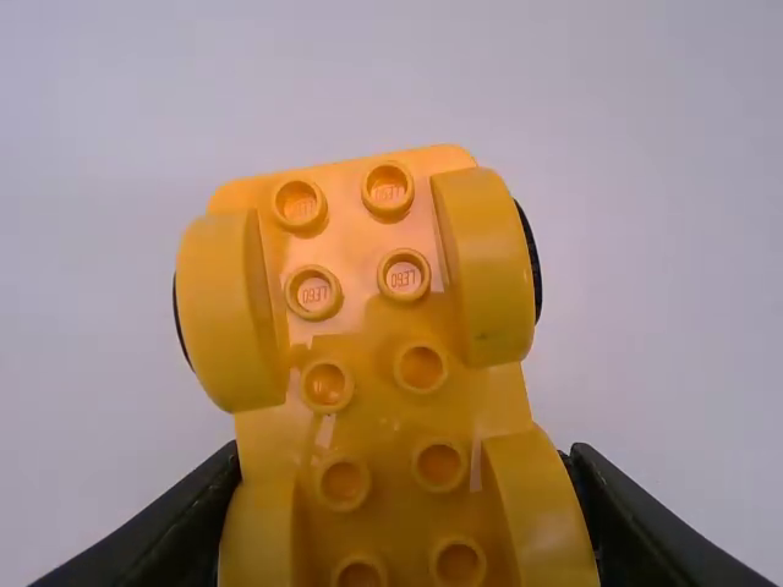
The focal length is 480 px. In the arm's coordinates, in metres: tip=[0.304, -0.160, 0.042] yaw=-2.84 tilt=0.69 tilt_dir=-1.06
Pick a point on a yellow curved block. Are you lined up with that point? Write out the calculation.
Yellow curved block: pixel (382, 302)
Going straight down, the gripper lands at: (404, 471)
Error right in the picture ≈ 0.001 m
Error up in the picture ≈ 0.030 m
Picture right, in the arm's axes = (cos(yaw), sin(yaw)) = (cos(-2.84), sin(-2.84)) = (-0.955, -0.297)
Picture up, in the arm's axes = (-sin(yaw), cos(yaw)) = (0.297, -0.955)
Move = error right × picture right + error up × picture up = 0.001 × (-0.955, -0.297) + 0.030 × (0.297, -0.955) = (0.008, -0.029) m
Target = tip + move = (0.304, -0.160) + (0.008, -0.029) = (0.312, -0.189) m
Distance to move = √(0.008² + (-0.029)²) = 0.030 m
Lined up (within 0.02 m)? 0.030 ≥ 0.02, so no
